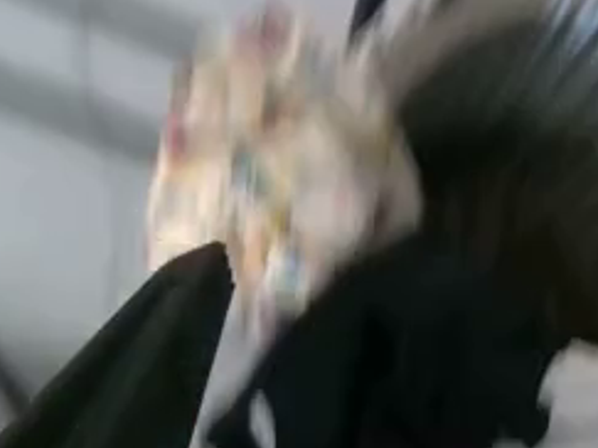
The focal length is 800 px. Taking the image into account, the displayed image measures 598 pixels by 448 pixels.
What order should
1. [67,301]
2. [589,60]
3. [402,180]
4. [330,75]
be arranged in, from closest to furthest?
[330,75]
[402,180]
[589,60]
[67,301]

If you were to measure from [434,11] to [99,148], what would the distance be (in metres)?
0.52

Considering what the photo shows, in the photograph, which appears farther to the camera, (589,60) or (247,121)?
(589,60)

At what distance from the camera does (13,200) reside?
2.888 ft

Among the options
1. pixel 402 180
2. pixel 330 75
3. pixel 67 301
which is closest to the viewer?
pixel 330 75

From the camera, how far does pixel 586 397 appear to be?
419mm

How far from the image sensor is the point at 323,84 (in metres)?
0.39

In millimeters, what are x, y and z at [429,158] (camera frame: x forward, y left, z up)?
(816, -135, 67)

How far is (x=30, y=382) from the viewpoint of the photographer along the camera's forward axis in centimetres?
81.0

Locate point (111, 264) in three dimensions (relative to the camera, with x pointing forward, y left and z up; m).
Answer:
(0.863, 0.184, -0.043)

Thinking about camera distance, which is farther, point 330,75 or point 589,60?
point 589,60

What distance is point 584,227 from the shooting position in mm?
843

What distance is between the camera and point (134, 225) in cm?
89.0

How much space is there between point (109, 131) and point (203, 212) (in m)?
0.52

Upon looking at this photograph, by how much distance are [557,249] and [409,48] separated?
17.26 inches

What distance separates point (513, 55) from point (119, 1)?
50.8cm

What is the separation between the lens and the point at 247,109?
1.322ft

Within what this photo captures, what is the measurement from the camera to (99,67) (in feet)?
3.15

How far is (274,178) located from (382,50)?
0.374 feet

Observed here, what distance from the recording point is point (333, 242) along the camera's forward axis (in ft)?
1.35

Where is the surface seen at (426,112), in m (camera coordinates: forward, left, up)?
(0.717, -0.116, 0.101)

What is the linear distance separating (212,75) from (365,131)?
0.08 meters
